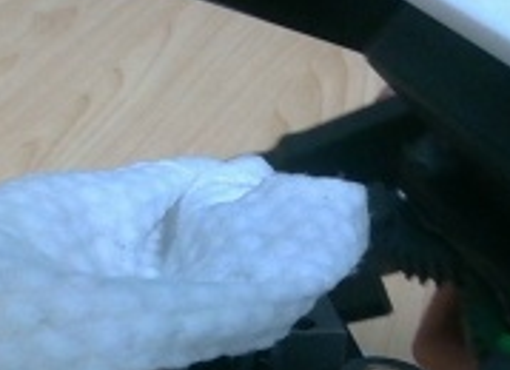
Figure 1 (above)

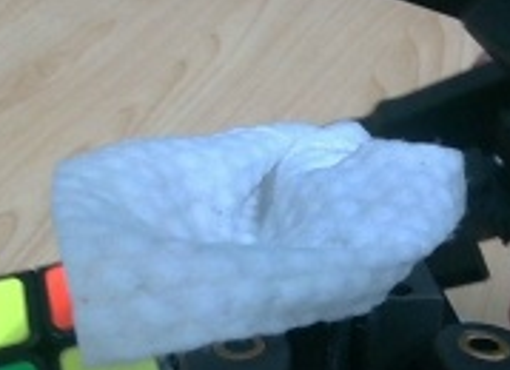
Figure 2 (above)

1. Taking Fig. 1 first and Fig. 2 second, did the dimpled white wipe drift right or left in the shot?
right
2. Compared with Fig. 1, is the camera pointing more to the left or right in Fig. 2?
left
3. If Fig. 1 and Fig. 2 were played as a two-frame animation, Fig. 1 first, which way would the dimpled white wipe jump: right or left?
right
